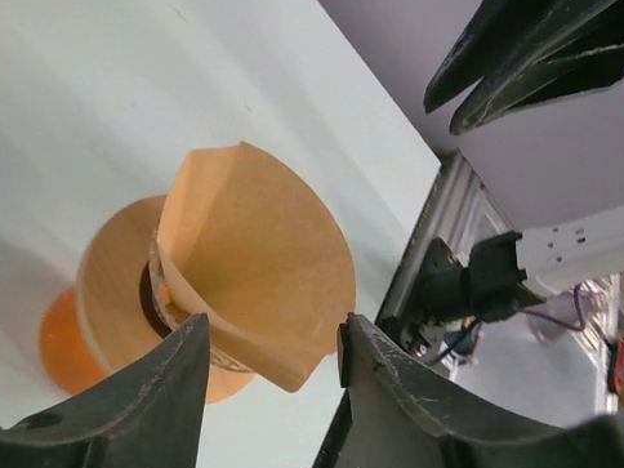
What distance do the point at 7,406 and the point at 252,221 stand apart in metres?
0.215

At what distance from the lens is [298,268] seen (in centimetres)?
27.2

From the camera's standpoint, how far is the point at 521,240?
0.565m

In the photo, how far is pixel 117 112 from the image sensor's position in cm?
44.8

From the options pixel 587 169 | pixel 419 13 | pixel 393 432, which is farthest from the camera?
pixel 587 169

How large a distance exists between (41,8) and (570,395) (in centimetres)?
93.5

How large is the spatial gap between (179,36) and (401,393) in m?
0.524

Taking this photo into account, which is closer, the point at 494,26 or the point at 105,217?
the point at 494,26

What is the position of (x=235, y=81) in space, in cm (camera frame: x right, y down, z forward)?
(-8.6, -16.8, 56.5)

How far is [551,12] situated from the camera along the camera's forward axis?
0.629 feet

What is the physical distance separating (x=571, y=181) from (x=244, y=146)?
743mm

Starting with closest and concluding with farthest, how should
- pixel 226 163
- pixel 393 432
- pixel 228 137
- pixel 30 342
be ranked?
pixel 393 432 → pixel 226 163 → pixel 30 342 → pixel 228 137

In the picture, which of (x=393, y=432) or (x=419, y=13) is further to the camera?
(x=419, y=13)

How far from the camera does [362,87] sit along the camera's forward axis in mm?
740

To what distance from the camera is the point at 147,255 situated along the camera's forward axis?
26.5cm

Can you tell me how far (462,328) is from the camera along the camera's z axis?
689mm

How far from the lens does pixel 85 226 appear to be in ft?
1.289

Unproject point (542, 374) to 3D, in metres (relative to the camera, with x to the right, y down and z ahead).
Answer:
(0.373, 0.229, 0.823)

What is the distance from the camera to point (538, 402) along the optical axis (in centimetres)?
78.6

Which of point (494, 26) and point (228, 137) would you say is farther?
point (228, 137)

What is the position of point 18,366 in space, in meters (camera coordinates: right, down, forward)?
(-0.201, 0.091, 0.327)

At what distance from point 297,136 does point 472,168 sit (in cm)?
40.4

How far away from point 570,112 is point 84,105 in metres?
0.670
